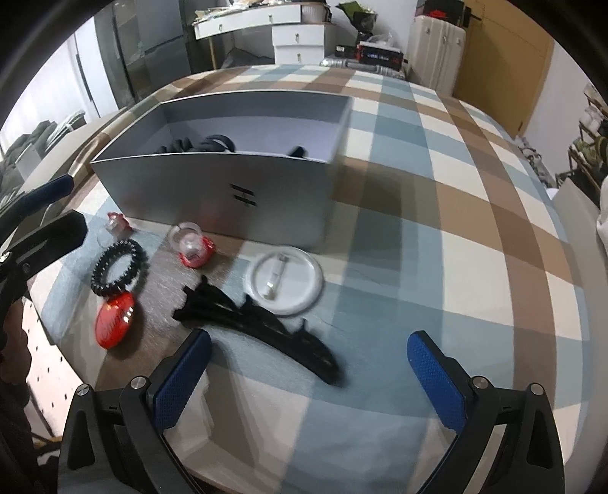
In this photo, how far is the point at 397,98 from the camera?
307 millimetres

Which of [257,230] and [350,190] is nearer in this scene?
[257,230]

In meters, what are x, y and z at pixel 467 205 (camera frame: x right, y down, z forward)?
(0.139, -0.052, 0.170)

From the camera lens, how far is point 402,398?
0.097 meters

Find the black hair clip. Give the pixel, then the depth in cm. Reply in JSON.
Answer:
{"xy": [266, 327], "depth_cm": 10.9}

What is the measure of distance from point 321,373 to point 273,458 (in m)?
0.051

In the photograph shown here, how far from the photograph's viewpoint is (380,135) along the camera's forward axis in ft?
0.732

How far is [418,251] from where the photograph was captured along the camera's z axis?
14.3 centimetres

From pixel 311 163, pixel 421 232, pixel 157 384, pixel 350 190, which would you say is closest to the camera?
pixel 157 384

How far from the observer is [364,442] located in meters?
0.086

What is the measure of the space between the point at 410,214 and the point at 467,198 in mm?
75

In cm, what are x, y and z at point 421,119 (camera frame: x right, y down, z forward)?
(16.1, -21.0, 26.5)

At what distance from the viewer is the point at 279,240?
138 millimetres

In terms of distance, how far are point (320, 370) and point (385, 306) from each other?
2.01 inches

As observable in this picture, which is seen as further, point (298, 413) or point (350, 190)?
point (350, 190)

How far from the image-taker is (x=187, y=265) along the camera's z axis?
133mm

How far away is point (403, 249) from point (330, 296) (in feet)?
0.192

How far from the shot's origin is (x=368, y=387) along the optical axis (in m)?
0.101
